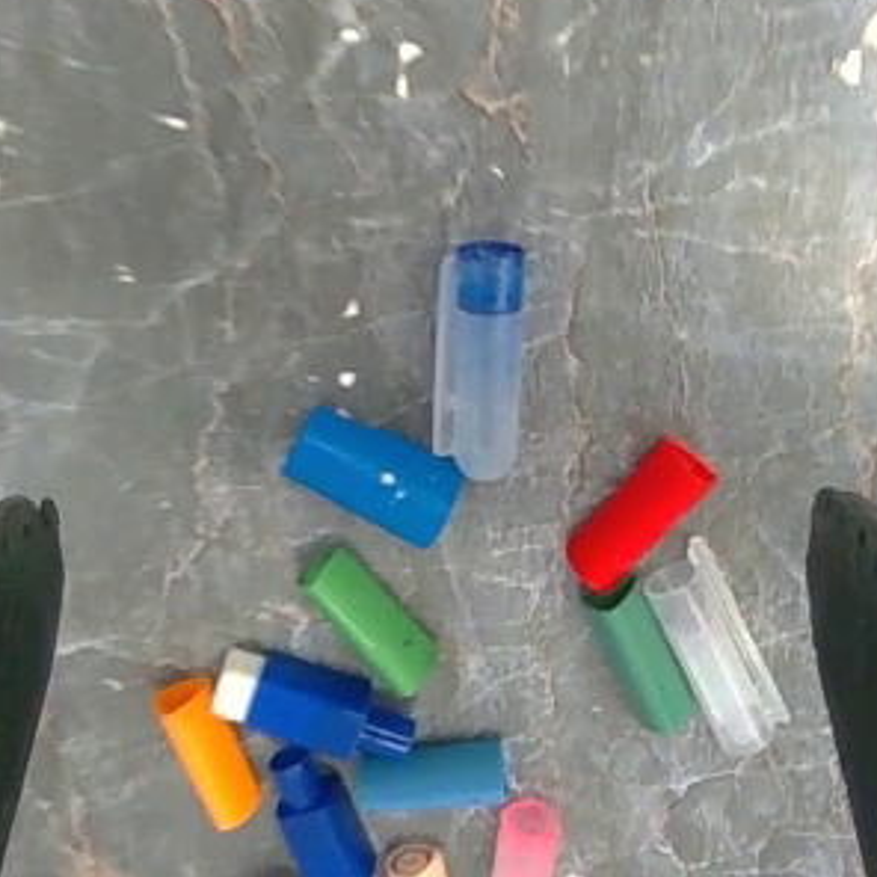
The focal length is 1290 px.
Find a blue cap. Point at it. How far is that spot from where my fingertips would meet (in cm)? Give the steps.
Where the fingertips would meet: at (429, 523), depth ≈ 14.9 cm
Blue cap: at (359, 463), depth ≈ 23.1 cm
Ahead = object depth - fingertip depth = 23.1 - 14.9 = 8.2 cm
Right of the fingertips ≈ -1.4 cm
Down from the fingertips ≈ 0.0 cm
Total distance = sqrt(ahead^2 + right^2 + down^2) = sqrt(8.2^2 + (-1.4)^2 + 0.0^2) = 8.3 cm
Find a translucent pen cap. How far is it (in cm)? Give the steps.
Location: (682, 588)
Opposite edges: (674, 563), (765, 746)
Apparent size = sqrt((765 - 674)^2 + (746 - 563)^2) = 204 px
True size ≈ 4.1 cm
Depth = focal length * true size / apparent size = 1290 * 4.1 / 204 = 25.9 cm
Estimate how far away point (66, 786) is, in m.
0.28
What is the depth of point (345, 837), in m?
0.26
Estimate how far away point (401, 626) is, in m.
0.25
